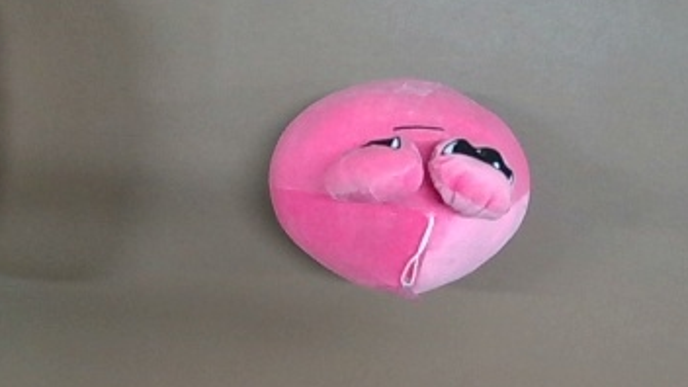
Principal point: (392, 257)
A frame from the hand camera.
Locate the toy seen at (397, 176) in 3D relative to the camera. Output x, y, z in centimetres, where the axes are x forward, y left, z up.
43.3, -0.4, 4.6
